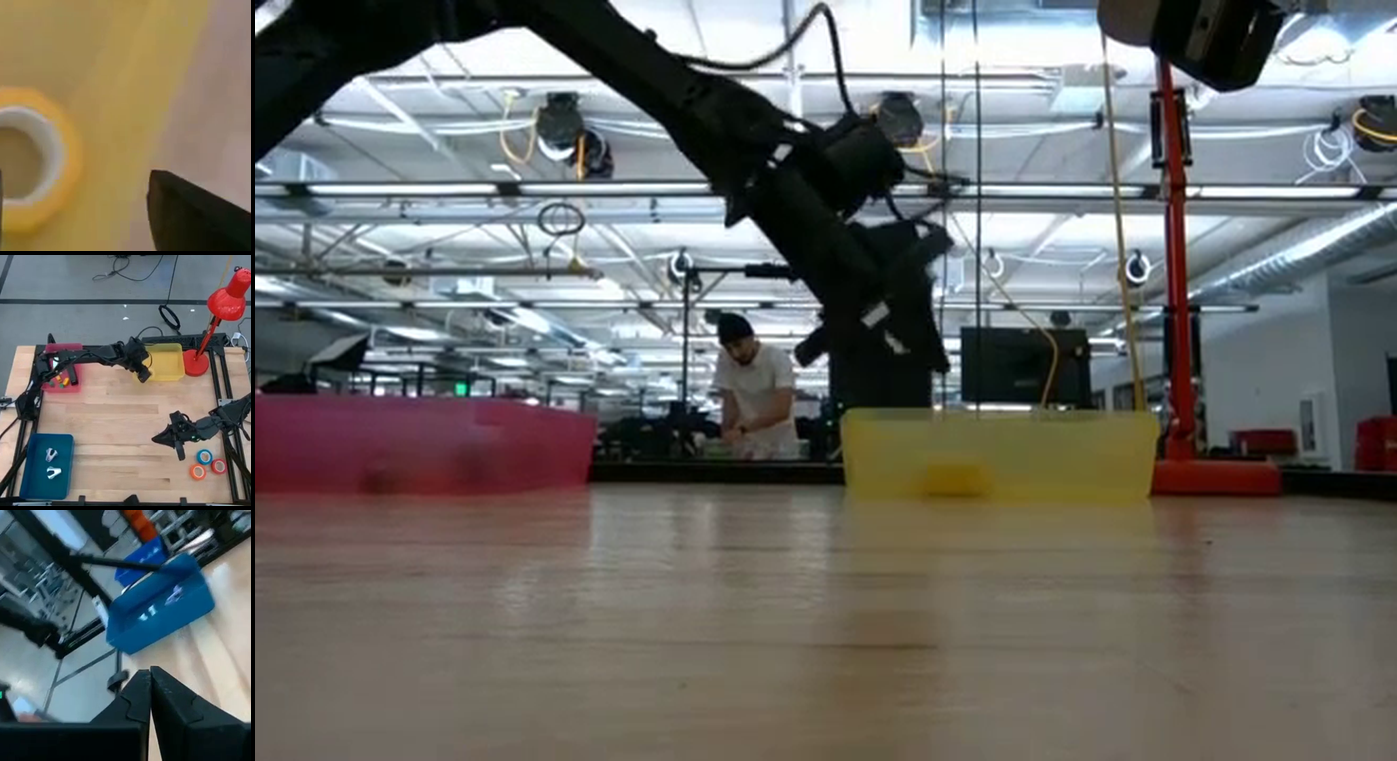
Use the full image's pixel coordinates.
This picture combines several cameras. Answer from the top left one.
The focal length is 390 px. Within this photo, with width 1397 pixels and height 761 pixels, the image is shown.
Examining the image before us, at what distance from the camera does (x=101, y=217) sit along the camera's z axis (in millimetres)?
196

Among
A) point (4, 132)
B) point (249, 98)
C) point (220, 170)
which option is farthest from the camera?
point (249, 98)

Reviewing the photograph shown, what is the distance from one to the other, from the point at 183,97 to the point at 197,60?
0.03 meters

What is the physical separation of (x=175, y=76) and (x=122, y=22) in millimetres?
44

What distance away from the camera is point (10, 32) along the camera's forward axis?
0.664 feet

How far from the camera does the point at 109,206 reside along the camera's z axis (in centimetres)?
20.0

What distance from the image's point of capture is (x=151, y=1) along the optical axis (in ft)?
0.82

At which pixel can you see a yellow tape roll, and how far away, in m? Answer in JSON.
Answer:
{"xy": [9, 152], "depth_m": 0.184}

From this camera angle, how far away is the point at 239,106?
25.6cm

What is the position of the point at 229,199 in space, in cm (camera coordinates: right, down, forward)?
(5.5, 4.0, 23.3)

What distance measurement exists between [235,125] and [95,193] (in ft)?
0.33

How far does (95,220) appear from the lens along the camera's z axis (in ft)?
0.64

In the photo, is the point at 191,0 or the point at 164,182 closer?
the point at 164,182

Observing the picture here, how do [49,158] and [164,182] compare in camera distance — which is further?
[49,158]

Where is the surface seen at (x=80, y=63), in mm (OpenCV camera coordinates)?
(-25, -34, 216)

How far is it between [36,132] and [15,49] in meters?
0.06

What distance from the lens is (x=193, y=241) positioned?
0.279 feet

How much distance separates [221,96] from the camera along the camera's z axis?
0.25 meters
